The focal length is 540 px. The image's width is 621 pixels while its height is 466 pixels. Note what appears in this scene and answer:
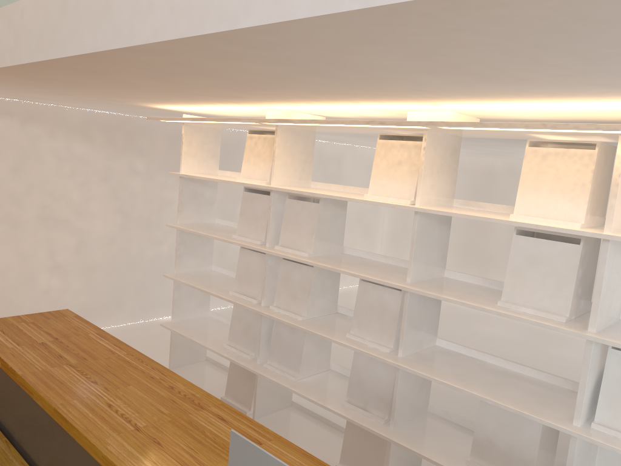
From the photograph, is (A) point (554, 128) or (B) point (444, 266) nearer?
(A) point (554, 128)

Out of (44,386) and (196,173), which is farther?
(196,173)

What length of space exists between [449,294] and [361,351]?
1.61 ft

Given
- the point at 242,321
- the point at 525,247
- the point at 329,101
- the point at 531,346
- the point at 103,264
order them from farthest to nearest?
the point at 531,346 > the point at 103,264 > the point at 242,321 > the point at 329,101 > the point at 525,247

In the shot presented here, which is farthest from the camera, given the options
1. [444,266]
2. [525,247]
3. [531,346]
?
[531,346]

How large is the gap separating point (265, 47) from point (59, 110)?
134 inches

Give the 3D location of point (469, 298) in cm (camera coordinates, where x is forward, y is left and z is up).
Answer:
(210, -62, -25)

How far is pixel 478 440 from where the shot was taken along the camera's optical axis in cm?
213

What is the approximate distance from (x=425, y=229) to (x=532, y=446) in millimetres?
925

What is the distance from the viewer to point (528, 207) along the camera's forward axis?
1958mm

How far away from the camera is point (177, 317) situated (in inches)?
141

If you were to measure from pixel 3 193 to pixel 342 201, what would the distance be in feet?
8.64

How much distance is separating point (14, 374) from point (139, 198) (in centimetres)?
263

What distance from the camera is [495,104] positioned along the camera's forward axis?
6.14 ft

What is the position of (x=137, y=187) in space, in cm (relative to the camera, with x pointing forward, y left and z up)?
(466, 149, 40)

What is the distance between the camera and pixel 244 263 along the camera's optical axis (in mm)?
3107

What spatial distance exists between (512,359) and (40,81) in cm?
422

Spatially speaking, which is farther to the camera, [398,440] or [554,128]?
[398,440]

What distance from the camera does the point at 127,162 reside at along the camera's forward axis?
4553mm

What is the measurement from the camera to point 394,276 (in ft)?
7.87

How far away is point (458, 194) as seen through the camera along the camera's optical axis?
6606 mm

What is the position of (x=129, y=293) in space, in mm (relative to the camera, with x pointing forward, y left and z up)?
(4756, 1601, -534)

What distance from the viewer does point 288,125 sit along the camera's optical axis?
2737mm
